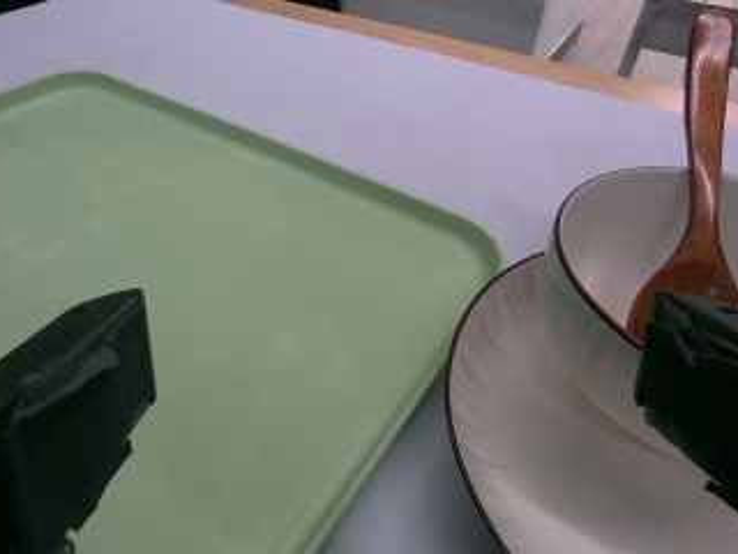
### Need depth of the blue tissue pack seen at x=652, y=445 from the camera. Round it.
I'd need a view that shows the blue tissue pack, and this one doesn't.

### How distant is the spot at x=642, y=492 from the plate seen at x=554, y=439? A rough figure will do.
32 millimeters

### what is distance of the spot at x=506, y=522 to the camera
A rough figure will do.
156 millimeters

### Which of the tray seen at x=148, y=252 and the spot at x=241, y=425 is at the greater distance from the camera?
the tray seen at x=148, y=252

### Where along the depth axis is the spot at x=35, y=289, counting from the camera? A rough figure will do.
236 millimeters

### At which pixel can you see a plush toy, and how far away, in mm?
No plush toy in view, so I can't say.

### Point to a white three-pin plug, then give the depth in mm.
I can't find the white three-pin plug in this picture.

